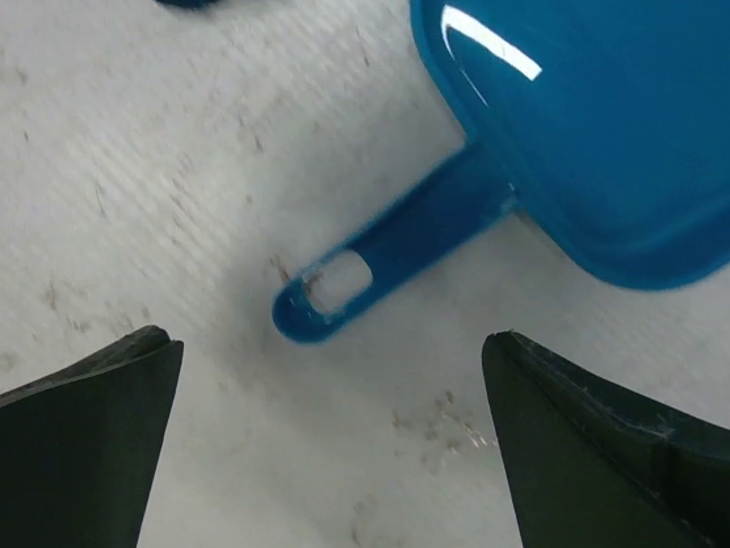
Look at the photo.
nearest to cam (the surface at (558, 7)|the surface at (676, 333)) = the surface at (558, 7)
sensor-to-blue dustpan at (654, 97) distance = 6.3 in
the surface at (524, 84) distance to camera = 6.4 in
